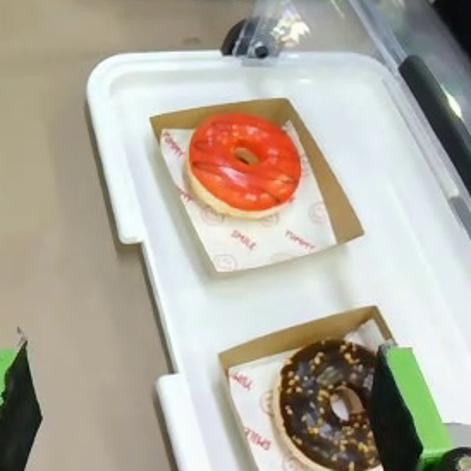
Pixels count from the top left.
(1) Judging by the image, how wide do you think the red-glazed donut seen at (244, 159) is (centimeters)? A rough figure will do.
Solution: about 9 centimeters
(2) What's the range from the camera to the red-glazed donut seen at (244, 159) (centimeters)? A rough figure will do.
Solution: about 48 centimeters
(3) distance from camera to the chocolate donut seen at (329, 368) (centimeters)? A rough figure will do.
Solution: about 39 centimeters
